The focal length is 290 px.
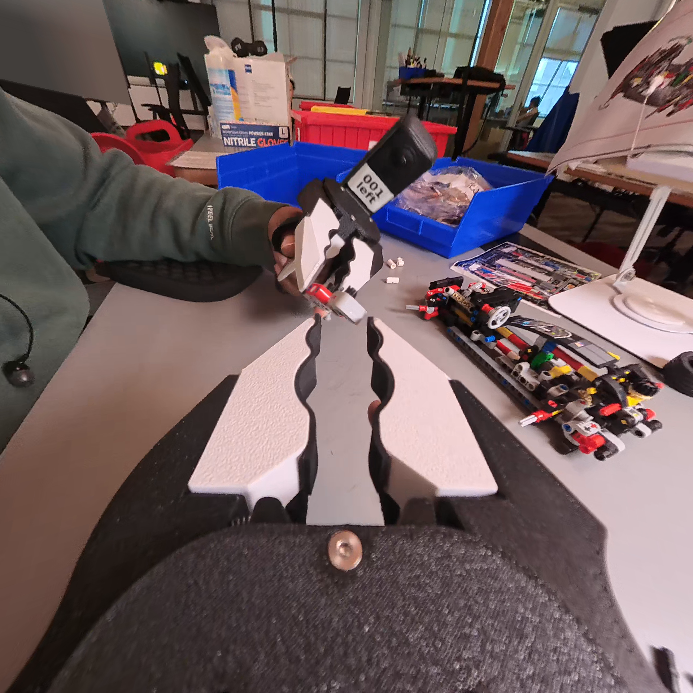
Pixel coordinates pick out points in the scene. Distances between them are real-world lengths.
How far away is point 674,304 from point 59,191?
2.502 ft

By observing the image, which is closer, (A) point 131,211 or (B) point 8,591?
(B) point 8,591

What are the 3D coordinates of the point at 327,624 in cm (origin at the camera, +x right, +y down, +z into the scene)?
(-0.3, 4.0, 4.2)

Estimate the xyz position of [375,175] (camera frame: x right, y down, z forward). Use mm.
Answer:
(26, -158, 269)

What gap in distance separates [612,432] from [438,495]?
0.231m

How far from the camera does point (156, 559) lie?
0.052 m

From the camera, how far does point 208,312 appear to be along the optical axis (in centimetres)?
32.3

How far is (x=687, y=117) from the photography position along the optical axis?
29.0cm

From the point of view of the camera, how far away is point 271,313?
32.9cm

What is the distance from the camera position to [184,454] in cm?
6.9

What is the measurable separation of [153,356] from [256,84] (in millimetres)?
1157

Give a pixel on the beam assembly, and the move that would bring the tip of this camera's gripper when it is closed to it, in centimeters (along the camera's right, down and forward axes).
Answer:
(339, 301), offset (-0.3, -0.7, -1.1)

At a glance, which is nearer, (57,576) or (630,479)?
(57,576)

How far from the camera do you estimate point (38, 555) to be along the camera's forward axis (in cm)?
15.2

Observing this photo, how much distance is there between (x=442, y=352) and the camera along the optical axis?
0.299 m

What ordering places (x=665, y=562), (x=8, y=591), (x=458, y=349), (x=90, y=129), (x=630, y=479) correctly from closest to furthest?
(x=8, y=591)
(x=665, y=562)
(x=630, y=479)
(x=458, y=349)
(x=90, y=129)

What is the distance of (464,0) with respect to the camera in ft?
15.794

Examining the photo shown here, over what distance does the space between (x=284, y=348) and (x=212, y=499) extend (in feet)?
0.186

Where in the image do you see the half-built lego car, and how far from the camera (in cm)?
(540, 364), 25.9 cm
